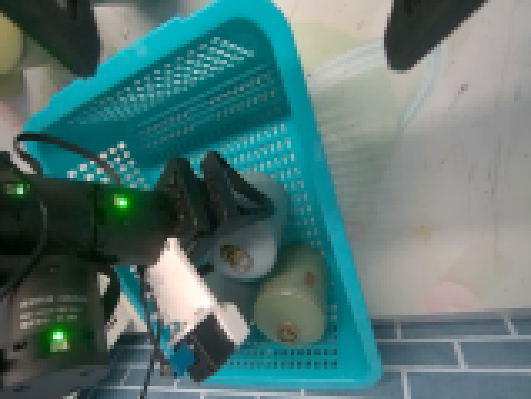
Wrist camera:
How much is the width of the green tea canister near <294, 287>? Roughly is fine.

approximately 3 inches

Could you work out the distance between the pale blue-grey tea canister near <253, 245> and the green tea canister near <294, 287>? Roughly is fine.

approximately 3 inches

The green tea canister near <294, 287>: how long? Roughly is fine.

approximately 4 inches

